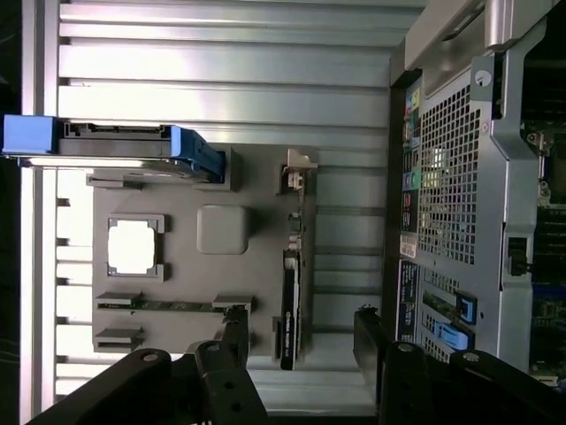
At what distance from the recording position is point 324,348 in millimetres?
351

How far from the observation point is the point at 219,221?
0.659 feet

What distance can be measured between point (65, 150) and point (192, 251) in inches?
6.68

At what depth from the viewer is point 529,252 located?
0.18 m

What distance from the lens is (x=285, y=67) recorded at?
1.121ft

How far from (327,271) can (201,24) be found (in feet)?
0.90

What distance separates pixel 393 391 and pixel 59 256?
36.9 cm

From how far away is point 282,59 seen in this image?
1.120ft

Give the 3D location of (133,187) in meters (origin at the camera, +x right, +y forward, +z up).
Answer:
(-0.137, 0.322, 0.027)

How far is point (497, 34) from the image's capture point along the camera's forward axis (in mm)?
183

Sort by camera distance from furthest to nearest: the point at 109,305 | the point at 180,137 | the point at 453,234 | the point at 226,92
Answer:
1. the point at 226,92
2. the point at 109,305
3. the point at 453,234
4. the point at 180,137

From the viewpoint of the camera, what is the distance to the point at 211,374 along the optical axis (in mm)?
90

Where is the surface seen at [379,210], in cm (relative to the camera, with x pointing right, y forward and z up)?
(9.7, 34.6, 0.7)

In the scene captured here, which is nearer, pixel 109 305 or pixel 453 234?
pixel 453 234

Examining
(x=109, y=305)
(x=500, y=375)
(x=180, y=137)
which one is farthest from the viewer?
(x=109, y=305)

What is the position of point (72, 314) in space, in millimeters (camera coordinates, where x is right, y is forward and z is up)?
(-215, 354, -100)

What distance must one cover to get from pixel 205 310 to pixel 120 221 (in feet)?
0.38

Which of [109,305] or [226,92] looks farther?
[226,92]

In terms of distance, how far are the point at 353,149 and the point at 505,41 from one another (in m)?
0.17

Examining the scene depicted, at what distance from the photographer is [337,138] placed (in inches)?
13.56

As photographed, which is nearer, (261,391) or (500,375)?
(500,375)

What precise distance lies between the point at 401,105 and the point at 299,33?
12.3 cm

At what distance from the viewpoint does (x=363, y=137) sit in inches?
13.55
